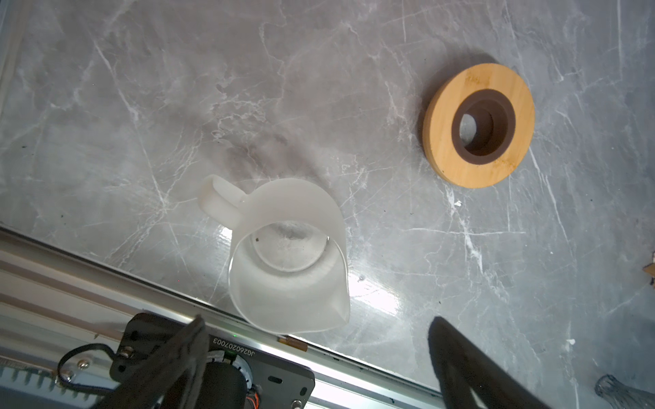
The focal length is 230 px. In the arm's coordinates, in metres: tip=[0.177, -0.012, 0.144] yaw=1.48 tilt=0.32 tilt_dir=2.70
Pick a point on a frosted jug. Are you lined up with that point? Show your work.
Frosted jug: at (287, 255)
Spot straight below the gripper: (300, 231)
Offset right in the image ≈ -0.014 m
Offset up in the image ≈ -0.023 m
Image right, in the arm's axes = (cos(yaw), sin(yaw)) = (cos(1.48), sin(1.48)) = (0.091, 0.996)
Image up, in the arm's axes = (-sin(yaw), cos(yaw)) = (-0.996, 0.091)
Move = offset right × image right + offset up × image up = -0.014 × (0.091, 0.996) + (-0.023) × (-0.996, 0.091) = (0.022, -0.016) m
Goal = tip + move = (0.177, -0.012) + (0.022, -0.016) = (0.199, -0.028) m
Distance to move = √(0.022² + (-0.016)²) = 0.027 m
Lined up (within 0.02 m)? 0.027 ≥ 0.02, so no
